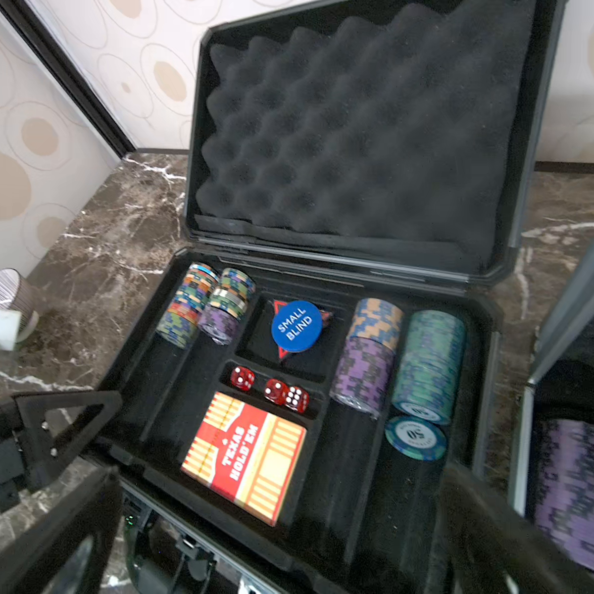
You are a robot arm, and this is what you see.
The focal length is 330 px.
Q1. Along the tool's pointing axis, how far past the tip is the dice at (243, 378)?
A1. 17.7 cm

Q2. is the dice at (243, 378) on the gripper's right side
A2. no

